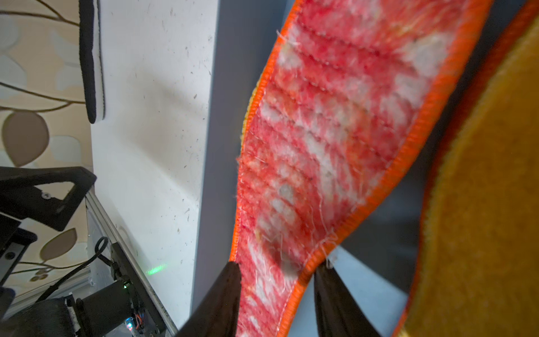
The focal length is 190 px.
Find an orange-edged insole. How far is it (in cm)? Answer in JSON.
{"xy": [365, 65], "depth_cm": 7.1}
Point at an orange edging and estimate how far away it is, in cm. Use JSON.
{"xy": [442, 80], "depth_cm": 5.9}
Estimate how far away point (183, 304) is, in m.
0.240
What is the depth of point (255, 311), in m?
0.117
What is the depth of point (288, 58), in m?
0.090
